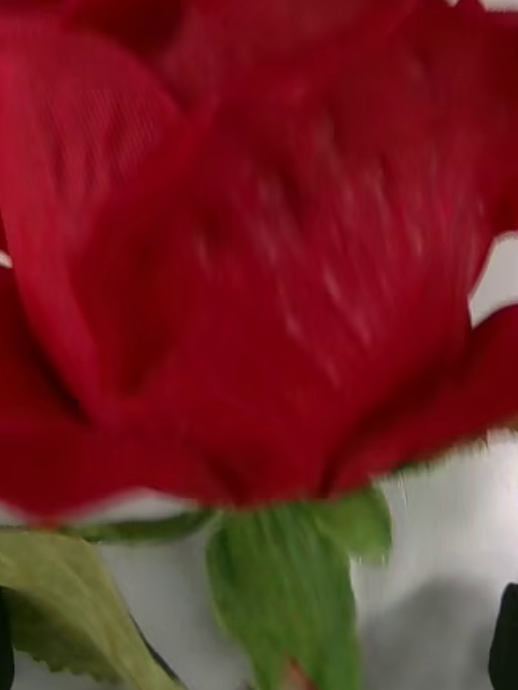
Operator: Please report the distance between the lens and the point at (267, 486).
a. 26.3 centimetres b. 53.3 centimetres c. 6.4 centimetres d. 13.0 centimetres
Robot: c
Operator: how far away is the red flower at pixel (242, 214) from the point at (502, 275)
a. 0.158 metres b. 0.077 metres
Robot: b
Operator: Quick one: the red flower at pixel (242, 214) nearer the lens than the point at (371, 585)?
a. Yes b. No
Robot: a
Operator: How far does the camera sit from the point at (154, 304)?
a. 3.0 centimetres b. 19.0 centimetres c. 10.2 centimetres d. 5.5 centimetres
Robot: d
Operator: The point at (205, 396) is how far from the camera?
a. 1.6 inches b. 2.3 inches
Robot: b
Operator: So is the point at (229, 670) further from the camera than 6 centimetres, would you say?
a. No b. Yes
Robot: b
